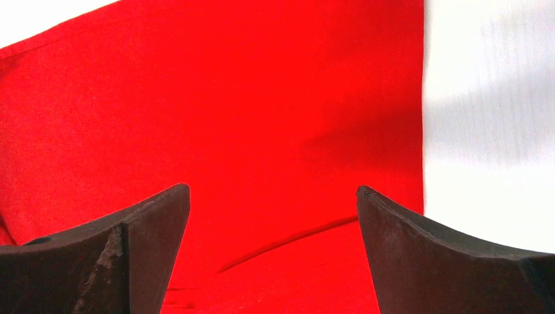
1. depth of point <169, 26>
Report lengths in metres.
Approx. 0.21 m.
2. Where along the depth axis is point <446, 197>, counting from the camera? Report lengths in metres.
Approx. 0.19 m.
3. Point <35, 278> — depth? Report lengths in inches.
Approx. 2 in.
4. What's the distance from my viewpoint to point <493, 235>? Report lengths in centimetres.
Approx. 18 cm.
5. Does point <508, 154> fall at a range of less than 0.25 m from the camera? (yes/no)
Yes.
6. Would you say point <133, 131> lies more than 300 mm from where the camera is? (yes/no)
No.
